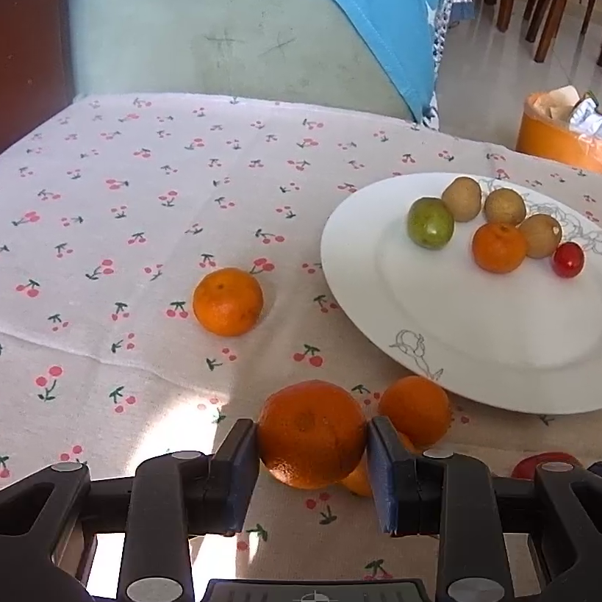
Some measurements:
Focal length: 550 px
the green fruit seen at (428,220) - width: 2.8 cm.
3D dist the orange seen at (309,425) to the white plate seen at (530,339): 16.9 cm.
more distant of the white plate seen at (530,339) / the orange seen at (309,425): The white plate.
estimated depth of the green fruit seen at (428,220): 30.6 cm.
